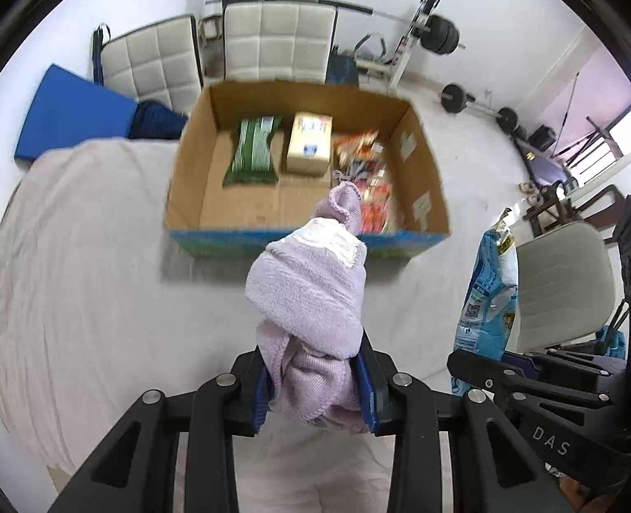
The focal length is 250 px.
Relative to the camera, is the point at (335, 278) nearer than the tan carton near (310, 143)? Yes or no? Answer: Yes.
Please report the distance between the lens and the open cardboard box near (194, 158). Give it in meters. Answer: Approximately 0.30 m.
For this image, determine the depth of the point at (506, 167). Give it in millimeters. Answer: Estimated at 1598 mm.
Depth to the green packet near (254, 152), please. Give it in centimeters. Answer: 35 cm, roughly.
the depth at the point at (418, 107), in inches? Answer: Approximately 62 in.
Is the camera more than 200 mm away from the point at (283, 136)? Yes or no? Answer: Yes.
